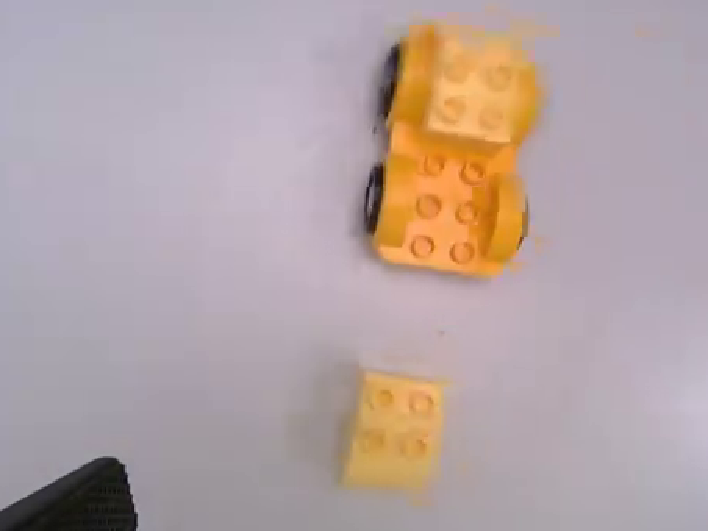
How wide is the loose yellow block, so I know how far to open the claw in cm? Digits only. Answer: 3.7
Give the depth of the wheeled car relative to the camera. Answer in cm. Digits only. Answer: 23.8
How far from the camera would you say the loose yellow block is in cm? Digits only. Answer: 23.1
